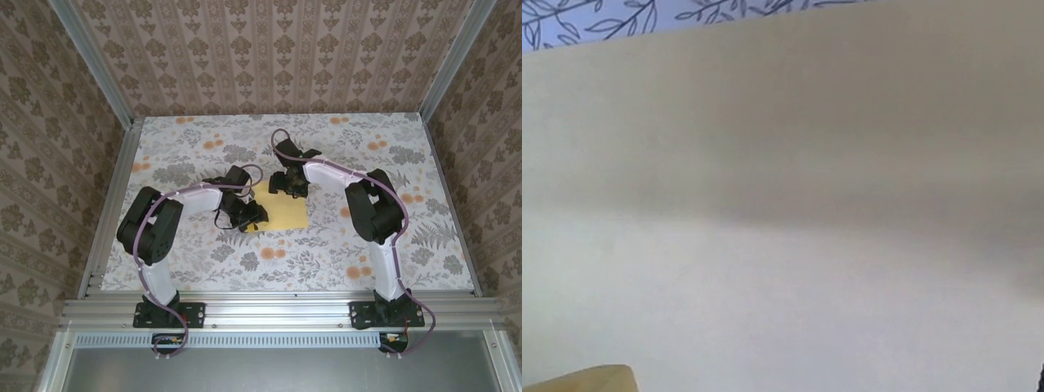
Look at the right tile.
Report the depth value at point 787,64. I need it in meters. 0.112 m
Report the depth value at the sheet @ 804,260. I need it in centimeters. 12.1 cm
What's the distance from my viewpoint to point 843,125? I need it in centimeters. 11.1 cm
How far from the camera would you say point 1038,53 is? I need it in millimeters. 97 mm
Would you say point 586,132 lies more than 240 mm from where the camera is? nope
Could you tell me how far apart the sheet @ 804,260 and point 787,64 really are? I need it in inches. 1.6 in
